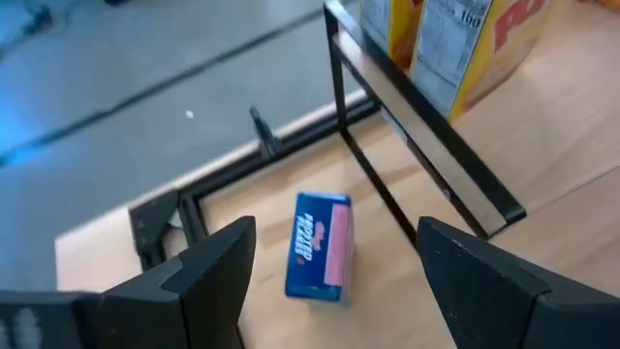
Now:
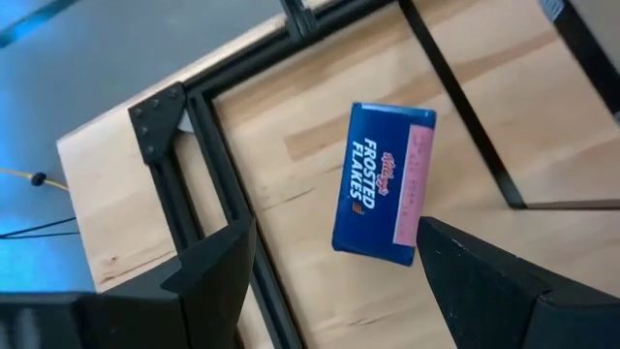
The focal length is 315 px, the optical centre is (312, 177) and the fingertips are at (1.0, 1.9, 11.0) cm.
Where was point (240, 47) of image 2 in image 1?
[224, 162]
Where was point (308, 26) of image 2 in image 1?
[275, 148]
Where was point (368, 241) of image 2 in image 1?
[308, 284]
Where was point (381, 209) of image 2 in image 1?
[316, 260]
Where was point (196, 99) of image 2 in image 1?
[186, 200]
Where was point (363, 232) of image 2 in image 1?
[305, 277]
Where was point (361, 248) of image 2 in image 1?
[304, 290]
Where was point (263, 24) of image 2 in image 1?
[240, 147]
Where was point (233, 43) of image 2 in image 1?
[218, 159]
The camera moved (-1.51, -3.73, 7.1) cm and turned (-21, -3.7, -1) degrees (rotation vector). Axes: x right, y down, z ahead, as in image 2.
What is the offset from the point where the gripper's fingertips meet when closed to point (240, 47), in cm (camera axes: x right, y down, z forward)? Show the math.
In image 1: (224, 162)
Lens distortion: small
Corrected for the turn = (224, 162) rotated by (21, 3.7, 1) degrees = (240, 38)
Disparity in y = 38 - 47 = -9 px, too small to triangulate
Depth ~ 29.2 cm
Right of the camera = (x - centre x) * depth / focal length = (240 - 312) * 29.2 / 315 = -6.7 cm
Down from the camera = (y - centre y) * depth / focal length = (47 - 177) * 29.2 / 315 = -12.1 cm
Offset = (right, down, depth) - fingertips = (-6.7, -12.1, 29.2) - (1.0, 1.9, 11.0) = (-7.7, -14.0, 18.2) cm
Would the fingertips close on that exact spot? no
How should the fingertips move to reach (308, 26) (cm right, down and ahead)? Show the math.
In image 1: (275, 148)
Lens distortion: small, but the point shifts too little to triangulate reliably
Depth ~ 27.9 cm
Right of the camera = (x - centre x) * depth / focal length = (308 - 312) * 27.9 / 315 = -0.4 cm
Down from the camera = (y - centre y) * depth / focal length = (26 - 177) * 27.9 / 315 = -13.4 cm
Offset = (right, down, depth) - fingertips = (-0.4, -13.4, 27.9) - (1.0, 1.9, 11.0) = (-1.4, -15.3, 16.9) cm
Would the fingertips close on that exact spot? no
